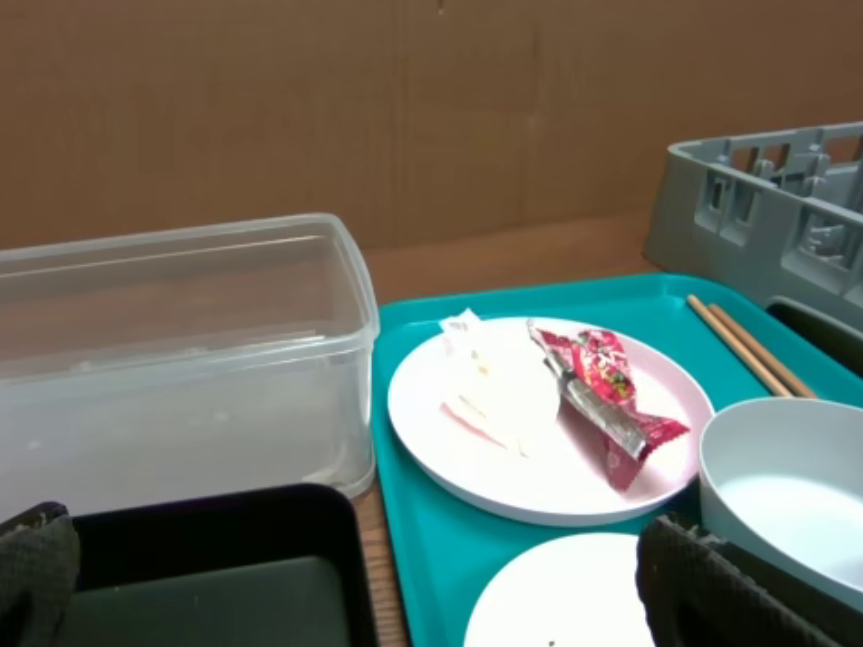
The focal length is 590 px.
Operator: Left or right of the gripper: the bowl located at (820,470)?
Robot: Right!
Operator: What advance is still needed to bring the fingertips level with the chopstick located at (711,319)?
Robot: Still 33.2 cm.
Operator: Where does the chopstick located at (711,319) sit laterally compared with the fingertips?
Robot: About 26.6 cm right, I think.
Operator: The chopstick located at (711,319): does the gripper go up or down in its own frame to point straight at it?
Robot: It's down.
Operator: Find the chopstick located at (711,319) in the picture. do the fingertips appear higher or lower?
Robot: In the picture, the fingertips appear lower than the chopstick located at (711,319).
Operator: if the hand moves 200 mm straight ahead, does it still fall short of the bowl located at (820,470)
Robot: No.
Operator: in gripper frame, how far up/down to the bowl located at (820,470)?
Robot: The gripper should go 12.4 cm down.
